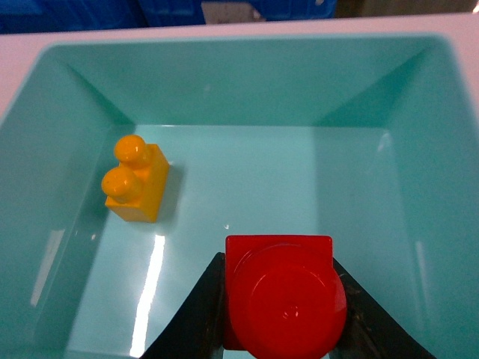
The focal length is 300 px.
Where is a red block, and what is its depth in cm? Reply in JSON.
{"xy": [281, 288], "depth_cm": 7.0}
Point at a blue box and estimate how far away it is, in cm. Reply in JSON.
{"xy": [67, 97], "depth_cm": 26.4}
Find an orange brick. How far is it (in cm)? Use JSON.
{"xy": [136, 179], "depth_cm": 23.7}
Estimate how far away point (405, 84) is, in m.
0.243
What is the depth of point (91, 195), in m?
0.288
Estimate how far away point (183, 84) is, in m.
0.267
